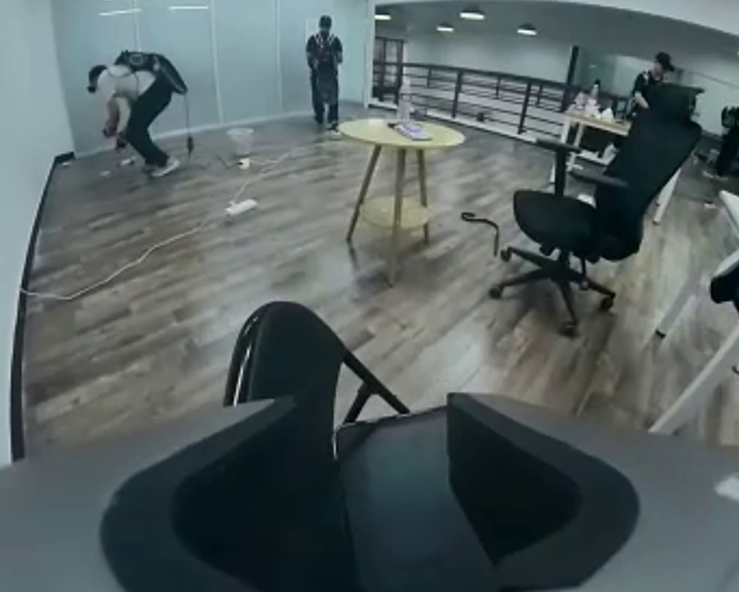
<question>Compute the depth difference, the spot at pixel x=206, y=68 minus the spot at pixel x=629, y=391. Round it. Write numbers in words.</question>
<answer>two hundred forty-eight centimetres</answer>
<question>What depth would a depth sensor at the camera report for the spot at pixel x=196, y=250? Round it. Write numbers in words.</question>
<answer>one hundred seventy-seven centimetres</answer>
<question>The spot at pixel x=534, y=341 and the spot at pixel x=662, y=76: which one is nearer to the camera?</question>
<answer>the spot at pixel x=534, y=341</answer>
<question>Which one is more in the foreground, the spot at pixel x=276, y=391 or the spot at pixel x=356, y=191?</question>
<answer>the spot at pixel x=276, y=391</answer>
